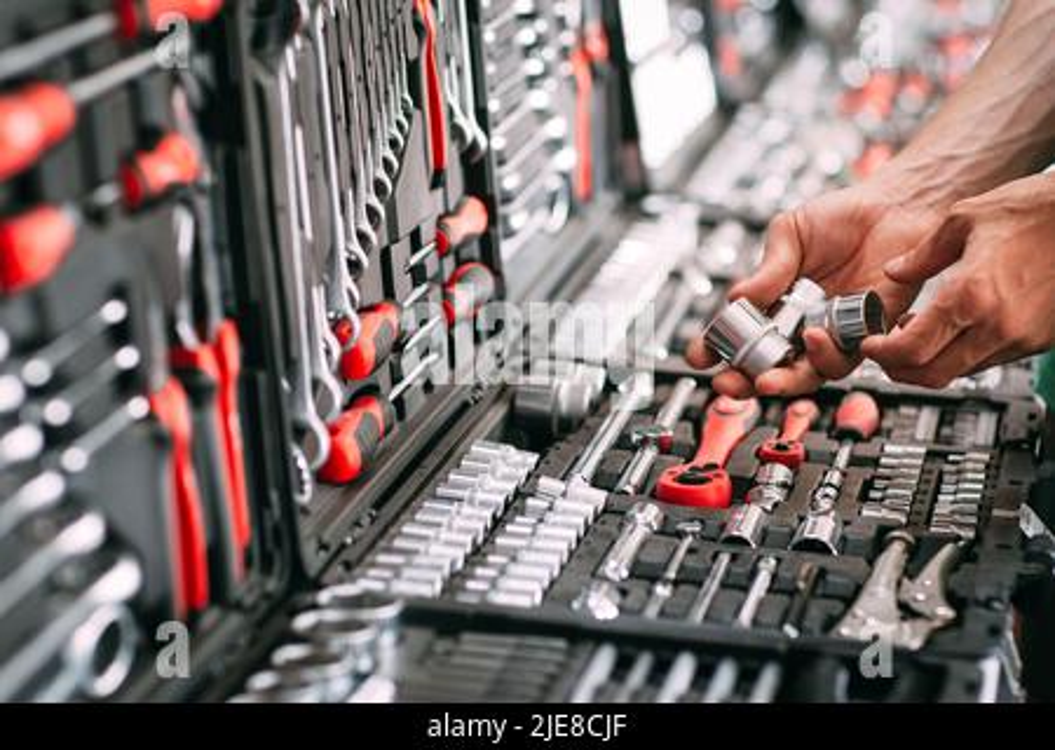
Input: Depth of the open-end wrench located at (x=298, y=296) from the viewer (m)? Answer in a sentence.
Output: It's 1.21 m away.
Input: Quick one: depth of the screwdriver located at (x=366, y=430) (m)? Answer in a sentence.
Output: It's about 1.31 m away.
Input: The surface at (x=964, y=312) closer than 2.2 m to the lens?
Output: yes
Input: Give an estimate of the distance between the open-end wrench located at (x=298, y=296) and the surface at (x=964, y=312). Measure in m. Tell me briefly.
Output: Estimated: 0.35 m.
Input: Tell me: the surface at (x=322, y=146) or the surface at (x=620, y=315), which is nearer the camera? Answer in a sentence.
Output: The surface at (x=322, y=146) is nearer.
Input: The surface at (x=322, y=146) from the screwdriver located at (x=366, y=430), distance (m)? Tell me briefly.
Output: About 0.16 m apart.
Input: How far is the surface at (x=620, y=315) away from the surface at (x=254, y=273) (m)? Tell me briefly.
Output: Roughly 0.49 m in a straight line.
